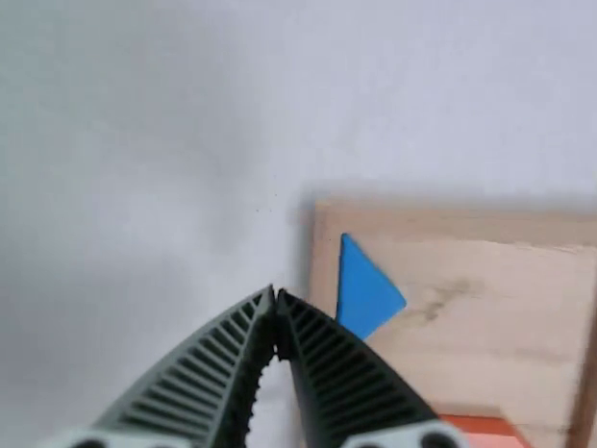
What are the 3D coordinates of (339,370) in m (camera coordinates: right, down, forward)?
(0.009, 0.031, 0.093)

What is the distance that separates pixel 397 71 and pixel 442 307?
0.276 ft

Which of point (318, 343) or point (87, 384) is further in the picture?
point (87, 384)

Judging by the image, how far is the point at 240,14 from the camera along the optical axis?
0.14 m

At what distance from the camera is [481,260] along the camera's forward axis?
0.15 m

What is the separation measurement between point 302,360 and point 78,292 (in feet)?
0.34

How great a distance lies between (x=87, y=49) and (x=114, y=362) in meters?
0.11

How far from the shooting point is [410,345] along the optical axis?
0.16m

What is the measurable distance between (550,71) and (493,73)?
0.02 metres

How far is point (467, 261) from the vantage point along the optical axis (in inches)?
6.09

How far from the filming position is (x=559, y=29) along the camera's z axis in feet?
0.45

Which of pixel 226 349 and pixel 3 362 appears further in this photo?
pixel 3 362

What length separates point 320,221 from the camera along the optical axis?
152mm

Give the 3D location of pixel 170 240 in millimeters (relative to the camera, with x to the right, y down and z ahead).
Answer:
(-45, 6, 155)

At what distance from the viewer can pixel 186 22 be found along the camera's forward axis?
139mm

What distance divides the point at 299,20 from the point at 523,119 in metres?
0.08

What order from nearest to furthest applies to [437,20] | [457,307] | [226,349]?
[226,349]
[437,20]
[457,307]

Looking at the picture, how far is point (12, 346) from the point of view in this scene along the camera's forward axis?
0.17 m

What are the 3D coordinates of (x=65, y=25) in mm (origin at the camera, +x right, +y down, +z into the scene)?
(-75, -64, 140)

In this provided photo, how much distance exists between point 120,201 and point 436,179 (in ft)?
0.36

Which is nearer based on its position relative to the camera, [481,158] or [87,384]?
[481,158]

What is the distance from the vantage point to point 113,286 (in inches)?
6.26

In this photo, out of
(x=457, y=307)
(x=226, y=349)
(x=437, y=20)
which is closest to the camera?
(x=226, y=349)
